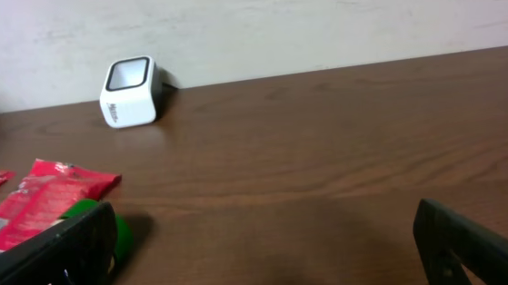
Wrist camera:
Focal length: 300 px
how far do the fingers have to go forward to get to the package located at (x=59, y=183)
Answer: 20.5 centimetres in the pointing direction.
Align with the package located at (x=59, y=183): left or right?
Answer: I'd say left.
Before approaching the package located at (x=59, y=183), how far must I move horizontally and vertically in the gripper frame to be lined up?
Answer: It's 23.7 centimetres to the left and 13.7 centimetres down in the gripper's frame.
